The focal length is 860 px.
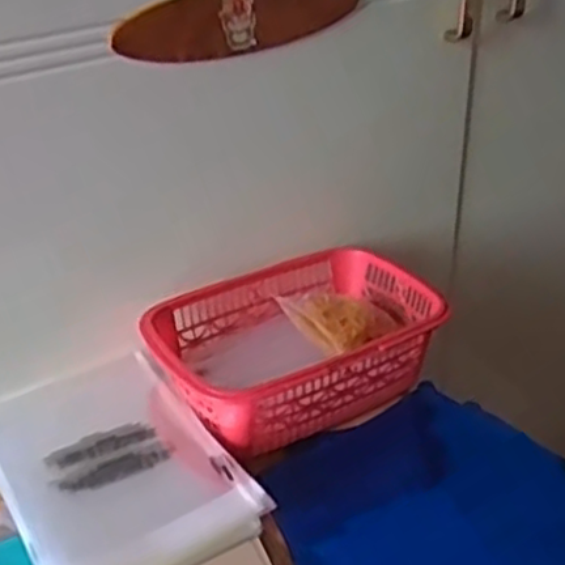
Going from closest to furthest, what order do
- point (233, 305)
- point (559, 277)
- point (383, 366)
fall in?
1. point (383, 366)
2. point (233, 305)
3. point (559, 277)

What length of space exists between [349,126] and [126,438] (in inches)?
13.38

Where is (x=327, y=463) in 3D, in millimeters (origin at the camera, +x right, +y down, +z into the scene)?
(34, 136, 648)

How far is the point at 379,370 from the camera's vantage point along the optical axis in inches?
25.36

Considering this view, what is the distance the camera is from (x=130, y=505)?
1.835 ft

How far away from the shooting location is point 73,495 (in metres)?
0.569

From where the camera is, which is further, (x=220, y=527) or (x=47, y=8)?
(x=47, y=8)

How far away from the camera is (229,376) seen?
0.682m

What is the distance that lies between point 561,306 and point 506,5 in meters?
0.740

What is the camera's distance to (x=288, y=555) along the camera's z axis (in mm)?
555

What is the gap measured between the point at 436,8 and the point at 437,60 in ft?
0.160

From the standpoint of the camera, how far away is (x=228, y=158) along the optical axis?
0.738 metres

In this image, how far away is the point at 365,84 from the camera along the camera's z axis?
747 mm

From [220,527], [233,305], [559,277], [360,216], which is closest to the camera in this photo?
[220,527]

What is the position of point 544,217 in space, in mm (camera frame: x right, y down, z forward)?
(414, -102, 1337)

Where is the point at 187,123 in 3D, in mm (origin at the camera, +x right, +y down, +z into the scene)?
(-77, -130, 712)

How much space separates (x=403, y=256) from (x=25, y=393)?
37.4cm

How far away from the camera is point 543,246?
1356 millimetres

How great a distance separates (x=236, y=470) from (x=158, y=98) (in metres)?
0.305

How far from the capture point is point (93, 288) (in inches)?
27.04

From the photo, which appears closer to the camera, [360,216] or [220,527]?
[220,527]

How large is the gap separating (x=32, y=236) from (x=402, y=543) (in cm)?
35.7

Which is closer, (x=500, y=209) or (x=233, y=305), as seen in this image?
(x=233, y=305)
